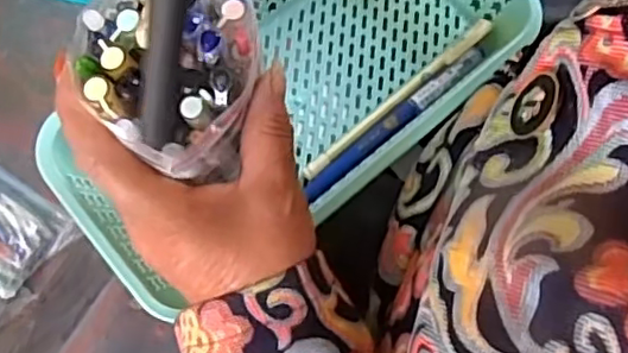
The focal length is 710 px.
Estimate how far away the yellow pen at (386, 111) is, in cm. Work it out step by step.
Opposite edges: (306, 183), (493, 26)
Real size parallel to the image plane: about 14.1 cm
Apparent size = sqrt((493 - 306)^2 + (183 - 26)^2) = 244 px
Depth = focal length * real size / apparent size = 710 * 14.1 / 244 = 41.0 cm
